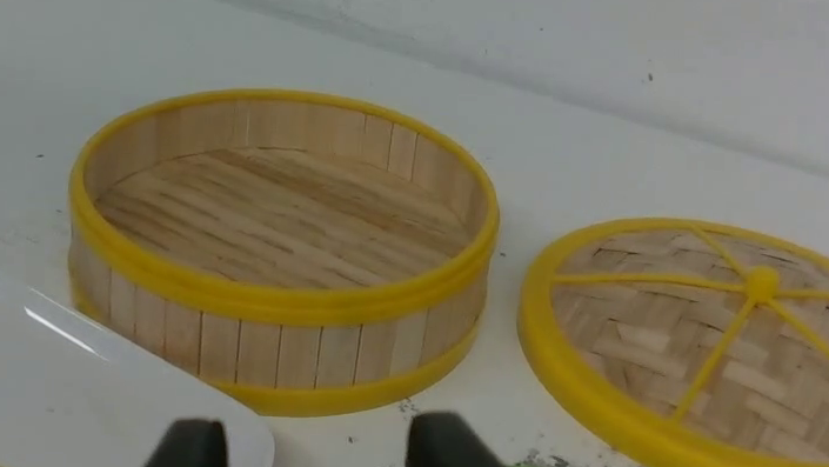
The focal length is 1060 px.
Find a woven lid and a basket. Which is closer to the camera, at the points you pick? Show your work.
Woven lid: at (782, 372), depth ≈ 49.5 cm
Basket: at (285, 213), depth ≈ 59.4 cm
Compare the depths: 49.5 < 59.4
Closer: woven lid
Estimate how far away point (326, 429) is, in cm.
48.5
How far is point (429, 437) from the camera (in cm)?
10.8
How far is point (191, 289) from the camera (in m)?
0.466
